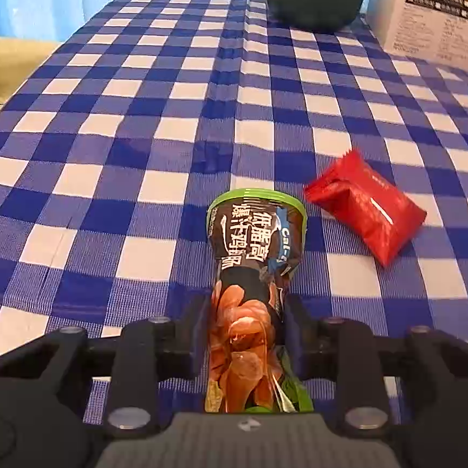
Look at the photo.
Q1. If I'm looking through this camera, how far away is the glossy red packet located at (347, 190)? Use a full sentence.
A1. The glossy red packet located at (347, 190) has a depth from the camera of 22.1 cm.

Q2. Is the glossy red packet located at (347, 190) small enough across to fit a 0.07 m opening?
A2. yes

